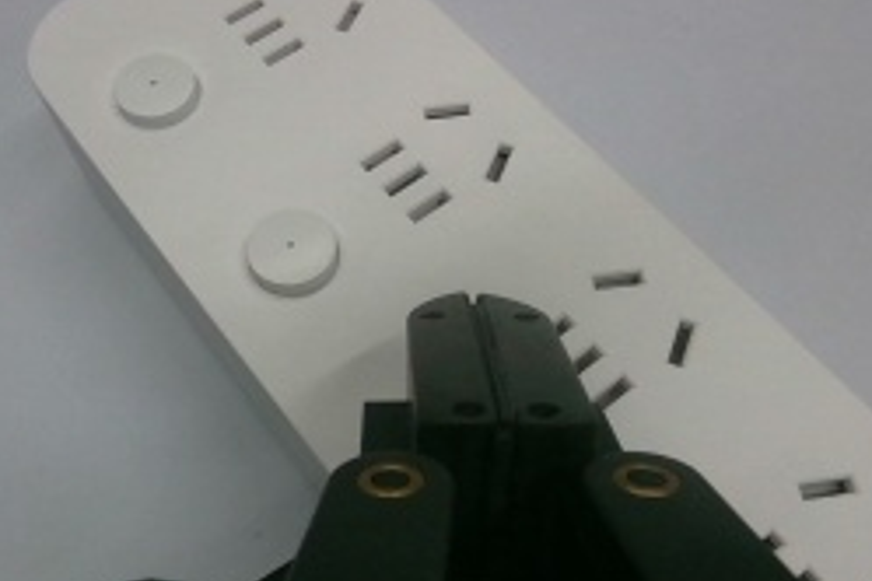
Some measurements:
Would you mind estimating how wide the round button seen at 292,239 is? Use centimetres. Digits only.
Answer: 1.4
How far away does the power strip sit from the point where this was shot? Use centimetres. Digits only.
Answer: 12.3
how far apart the round button seen at 292,239 and the power strip seen at 344,180
Use centimetres. Digits only.
Answer: 1.4
